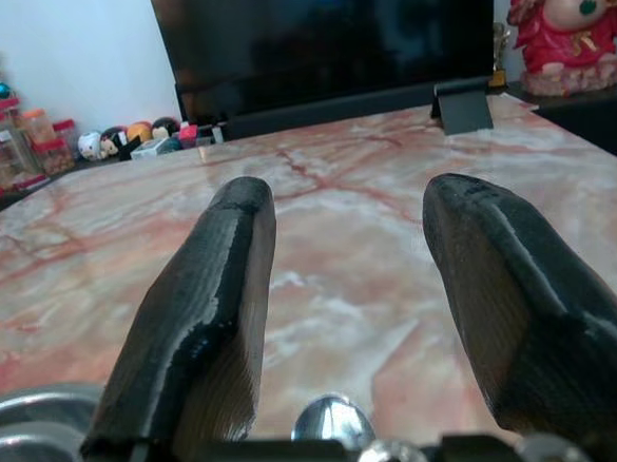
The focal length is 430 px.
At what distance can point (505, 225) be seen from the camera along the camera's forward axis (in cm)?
6.6

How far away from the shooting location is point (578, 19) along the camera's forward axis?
3.621ft

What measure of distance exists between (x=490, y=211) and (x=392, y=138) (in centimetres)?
54.2

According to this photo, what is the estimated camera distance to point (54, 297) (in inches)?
14.33

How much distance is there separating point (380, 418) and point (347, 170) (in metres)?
0.352

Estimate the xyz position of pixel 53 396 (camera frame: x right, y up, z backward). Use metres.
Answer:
(-0.111, -0.072, -0.186)

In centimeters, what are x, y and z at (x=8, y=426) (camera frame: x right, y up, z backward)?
(-12.0, -7.9, -17.3)

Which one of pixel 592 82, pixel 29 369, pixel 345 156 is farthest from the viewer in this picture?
pixel 592 82

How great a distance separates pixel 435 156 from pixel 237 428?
1.522 feet

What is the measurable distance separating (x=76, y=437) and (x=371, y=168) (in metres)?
0.398

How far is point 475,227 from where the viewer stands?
0.071 metres

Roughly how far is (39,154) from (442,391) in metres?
1.631

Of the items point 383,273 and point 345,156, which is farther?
point 345,156

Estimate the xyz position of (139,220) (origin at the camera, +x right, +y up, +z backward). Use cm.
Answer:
(-19.5, 1.2, -49.7)

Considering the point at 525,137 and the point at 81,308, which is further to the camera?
the point at 525,137

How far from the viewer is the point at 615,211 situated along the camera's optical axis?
30.8 cm

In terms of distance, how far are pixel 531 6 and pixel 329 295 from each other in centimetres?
120.9

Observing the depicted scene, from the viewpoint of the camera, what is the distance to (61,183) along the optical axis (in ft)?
2.573

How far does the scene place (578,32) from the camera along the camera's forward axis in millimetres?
1135

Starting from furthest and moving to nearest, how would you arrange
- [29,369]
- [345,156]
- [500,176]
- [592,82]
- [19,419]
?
[592,82]
[345,156]
[500,176]
[29,369]
[19,419]

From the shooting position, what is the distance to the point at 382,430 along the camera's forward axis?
18.6 centimetres

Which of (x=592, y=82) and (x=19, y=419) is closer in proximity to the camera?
(x=19, y=419)

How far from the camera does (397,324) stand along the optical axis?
246mm
